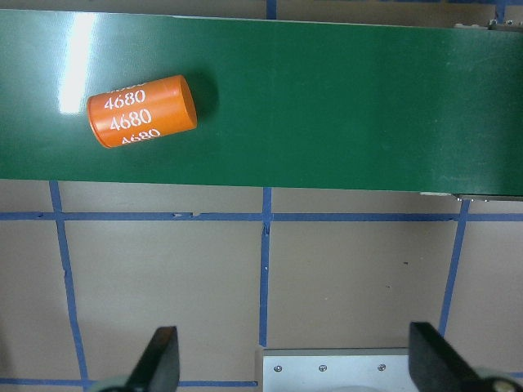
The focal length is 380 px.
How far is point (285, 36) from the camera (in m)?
0.329
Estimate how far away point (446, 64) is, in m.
0.337
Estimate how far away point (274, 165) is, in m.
0.358
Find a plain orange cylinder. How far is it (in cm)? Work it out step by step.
Position in the image: (148, 110)
Edge pixels: (91, 125), (192, 99)
Size in the image = sqrt((192 - 91)^2 + (125 - 99)^2) = 104 px
True size ≈ 8.6 cm
Depth = focal length * true size / size in the image = 380 * 8.6 / 104 = 31.4 cm
